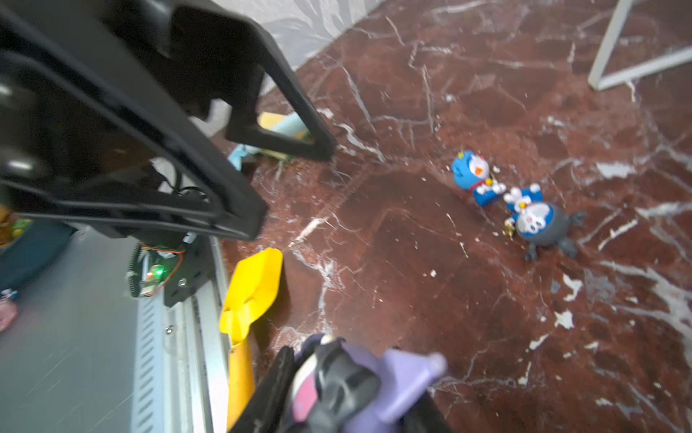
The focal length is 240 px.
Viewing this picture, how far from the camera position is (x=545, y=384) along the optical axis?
0.479 ft

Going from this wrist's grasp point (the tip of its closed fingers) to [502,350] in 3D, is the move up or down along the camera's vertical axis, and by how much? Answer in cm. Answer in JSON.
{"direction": "down", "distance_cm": 3.2}

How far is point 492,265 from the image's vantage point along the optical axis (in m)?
0.19

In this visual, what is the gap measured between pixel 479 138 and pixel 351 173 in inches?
5.68

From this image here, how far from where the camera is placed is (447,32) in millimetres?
387

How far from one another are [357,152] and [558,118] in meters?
0.20

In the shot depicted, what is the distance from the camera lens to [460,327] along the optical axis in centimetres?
17.7

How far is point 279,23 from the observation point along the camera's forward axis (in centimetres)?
54.3

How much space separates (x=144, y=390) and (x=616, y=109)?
1.699 feet

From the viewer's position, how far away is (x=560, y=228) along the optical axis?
16.5 cm

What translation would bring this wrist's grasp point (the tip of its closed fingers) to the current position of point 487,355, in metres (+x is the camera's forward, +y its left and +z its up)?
(0.069, -0.102, -0.036)

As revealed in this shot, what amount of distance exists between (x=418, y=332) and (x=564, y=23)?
0.39 metres

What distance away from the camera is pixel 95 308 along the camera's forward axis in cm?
36.4

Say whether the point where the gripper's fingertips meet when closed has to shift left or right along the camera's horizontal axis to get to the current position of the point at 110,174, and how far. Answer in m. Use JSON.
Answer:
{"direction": "left", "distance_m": 0.083}

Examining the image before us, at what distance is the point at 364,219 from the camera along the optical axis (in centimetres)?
26.1

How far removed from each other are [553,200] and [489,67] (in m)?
0.20

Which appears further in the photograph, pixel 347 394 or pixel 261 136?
pixel 261 136

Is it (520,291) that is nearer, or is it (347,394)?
(347,394)

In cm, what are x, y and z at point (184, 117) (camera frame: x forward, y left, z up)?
(6.9, 4.3, 2.7)

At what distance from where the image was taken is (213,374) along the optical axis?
23.6 centimetres

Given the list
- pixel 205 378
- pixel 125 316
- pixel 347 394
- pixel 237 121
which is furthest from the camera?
pixel 125 316

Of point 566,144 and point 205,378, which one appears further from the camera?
point 205,378

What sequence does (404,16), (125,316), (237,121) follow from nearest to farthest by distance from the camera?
(237,121)
(125,316)
(404,16)

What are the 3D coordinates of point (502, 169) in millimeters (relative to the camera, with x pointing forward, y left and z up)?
(229, -155, 42)

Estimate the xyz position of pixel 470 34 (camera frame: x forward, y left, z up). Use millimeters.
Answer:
(359, -198, 253)

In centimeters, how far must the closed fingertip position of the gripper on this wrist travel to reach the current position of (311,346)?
1.1

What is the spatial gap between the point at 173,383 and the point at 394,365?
281 mm
